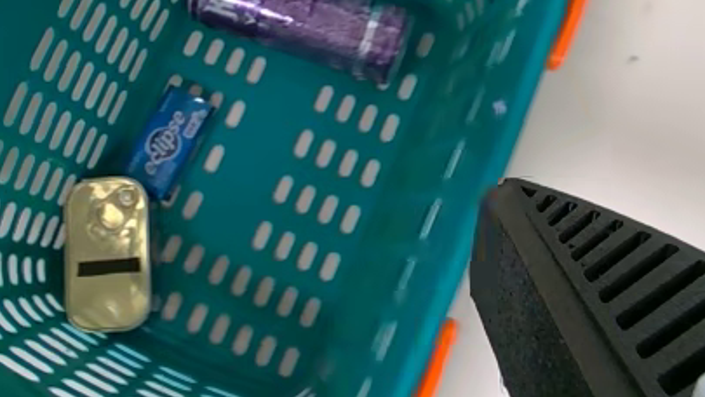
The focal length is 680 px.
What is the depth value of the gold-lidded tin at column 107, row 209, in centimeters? about 44.9 centimeters
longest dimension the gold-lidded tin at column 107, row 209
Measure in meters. about 0.098 meters
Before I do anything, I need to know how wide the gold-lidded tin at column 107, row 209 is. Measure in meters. about 0.055 meters
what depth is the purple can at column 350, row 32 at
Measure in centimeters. about 46.3 centimeters
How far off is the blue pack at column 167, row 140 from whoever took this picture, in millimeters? about 486 millimeters
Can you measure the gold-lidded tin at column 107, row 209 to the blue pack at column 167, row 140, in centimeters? about 6.8 centimeters
